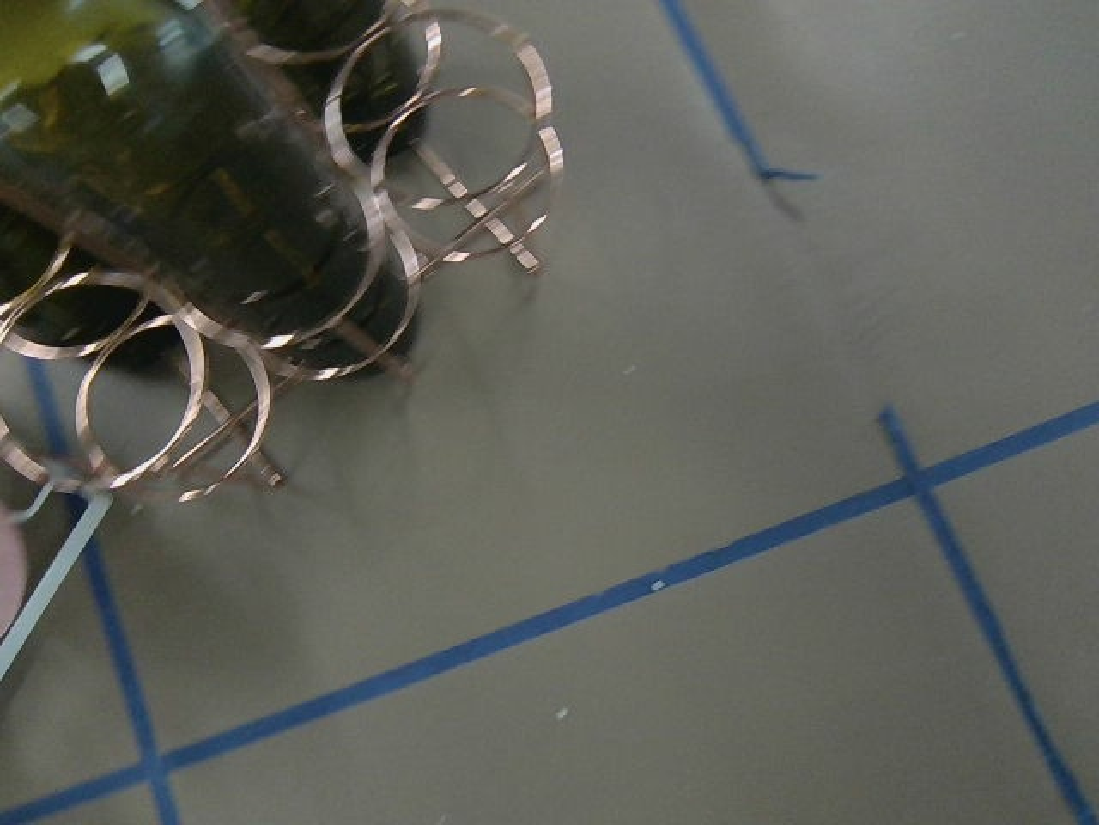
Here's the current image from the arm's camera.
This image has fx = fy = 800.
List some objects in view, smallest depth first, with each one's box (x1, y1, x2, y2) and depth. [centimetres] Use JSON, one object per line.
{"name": "pink round object", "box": [0, 505, 27, 636], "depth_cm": 33.5}
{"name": "dark green glass bottle", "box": [0, 206, 156, 361], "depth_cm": 35.9}
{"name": "dark green glass bottle", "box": [237, 0, 426, 158], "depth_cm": 39.3}

